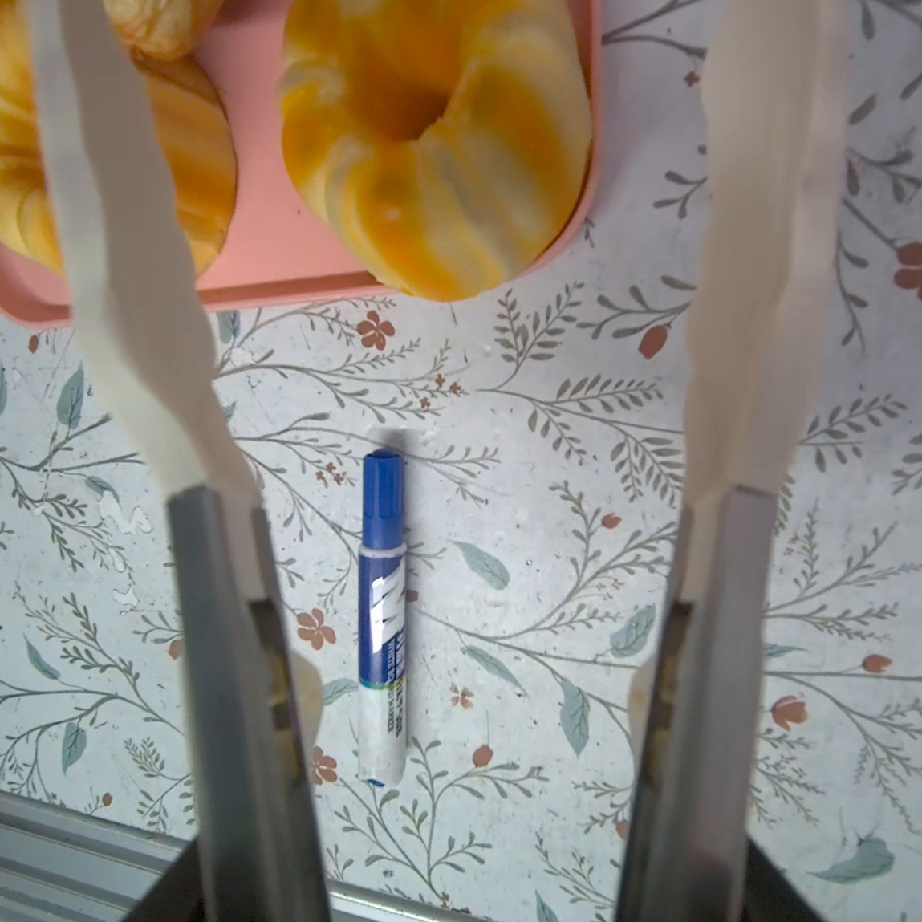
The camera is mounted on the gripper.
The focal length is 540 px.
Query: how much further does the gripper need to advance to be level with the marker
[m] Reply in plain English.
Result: The gripper's remaining advance to be level with the marker is 0.099 m.
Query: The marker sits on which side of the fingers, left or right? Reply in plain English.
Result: In this image, the marker sits on the gripper's left.
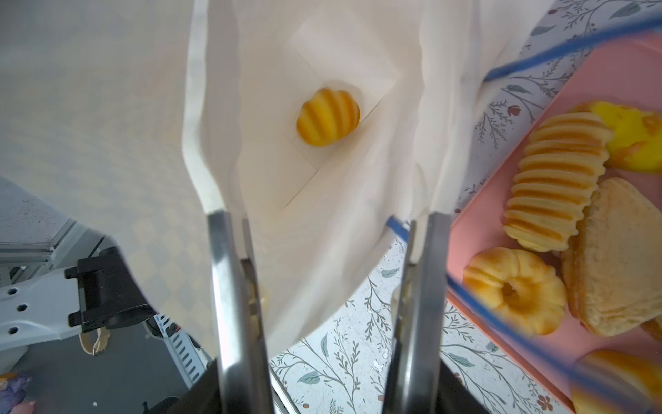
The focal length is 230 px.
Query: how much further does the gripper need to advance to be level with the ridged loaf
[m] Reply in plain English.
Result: The gripper's remaining advance to be level with the ridged loaf is 0.155 m.
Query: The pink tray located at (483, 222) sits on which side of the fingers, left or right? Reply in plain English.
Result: In this image, the pink tray sits on the gripper's right.
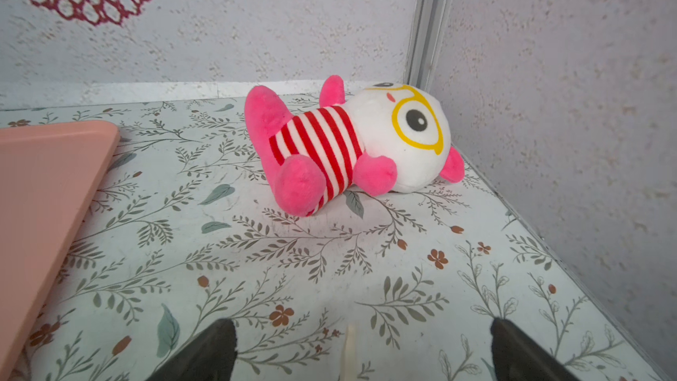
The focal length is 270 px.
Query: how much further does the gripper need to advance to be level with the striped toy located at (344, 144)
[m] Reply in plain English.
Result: The gripper's remaining advance to be level with the striped toy located at (344, 144) is 0.156 m.
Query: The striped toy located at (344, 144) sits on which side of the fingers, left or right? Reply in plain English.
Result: In this image, the striped toy located at (344, 144) sits on the gripper's left.
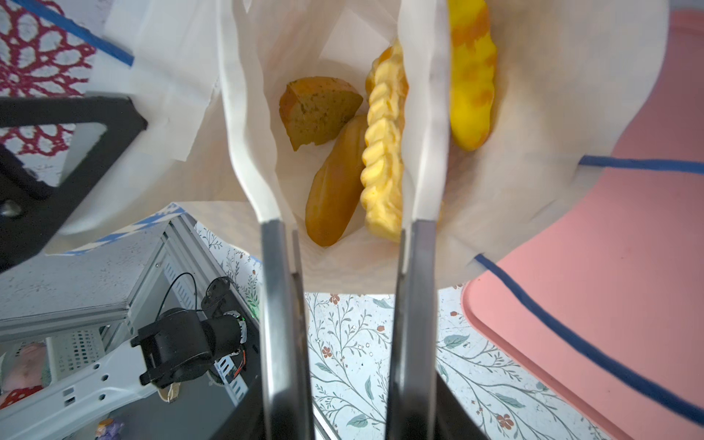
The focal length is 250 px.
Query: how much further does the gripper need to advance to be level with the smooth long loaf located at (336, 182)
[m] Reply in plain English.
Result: The gripper's remaining advance to be level with the smooth long loaf located at (336, 182) is 0.128 m.
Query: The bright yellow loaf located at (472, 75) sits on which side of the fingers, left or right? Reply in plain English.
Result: In this image, the bright yellow loaf located at (472, 75) sits on the gripper's right.
